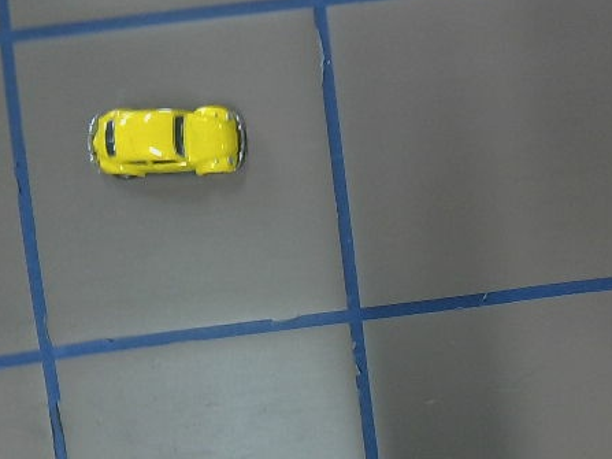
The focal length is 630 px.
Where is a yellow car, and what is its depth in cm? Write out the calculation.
Pixel: (133, 143)
Edge pixels: (88, 144), (244, 139)
Apparent size = sqrt((244 - 88)^2 + (144 - 139)^2) = 156 px
Physical size ≈ 11.0 cm
Distance = focal length * physical size / apparent size = 630 * 11.0 / 156 = 44.4 cm
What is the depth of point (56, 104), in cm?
45.8
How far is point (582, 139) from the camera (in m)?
0.453
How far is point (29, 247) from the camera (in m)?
0.462
